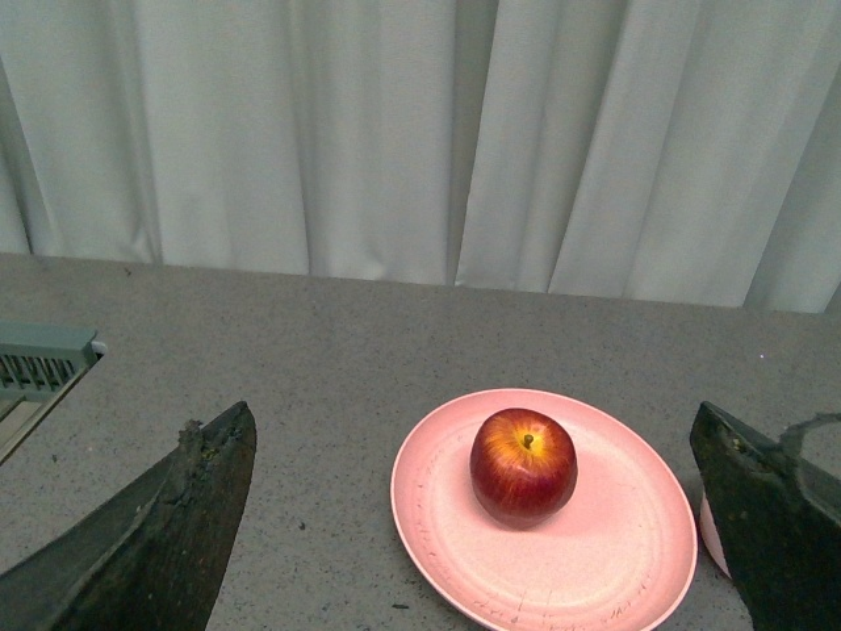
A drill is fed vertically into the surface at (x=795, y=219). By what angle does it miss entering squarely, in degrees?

89

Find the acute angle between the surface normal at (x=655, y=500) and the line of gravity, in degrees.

32

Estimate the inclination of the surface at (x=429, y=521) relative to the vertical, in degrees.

74

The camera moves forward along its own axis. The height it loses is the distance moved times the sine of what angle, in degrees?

32

